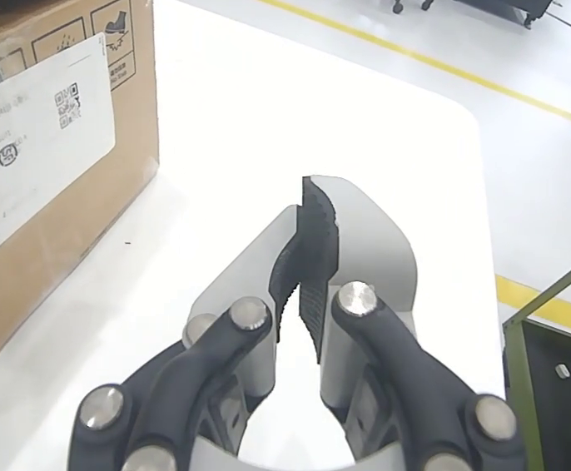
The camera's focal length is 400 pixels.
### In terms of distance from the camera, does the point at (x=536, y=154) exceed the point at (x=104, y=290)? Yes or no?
yes

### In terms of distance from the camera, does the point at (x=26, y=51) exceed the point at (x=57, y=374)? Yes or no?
no

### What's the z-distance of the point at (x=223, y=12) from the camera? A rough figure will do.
about 1.9 m

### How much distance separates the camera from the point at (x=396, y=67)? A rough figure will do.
about 2.0 m

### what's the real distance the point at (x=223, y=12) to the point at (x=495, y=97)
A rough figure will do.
about 1.5 m

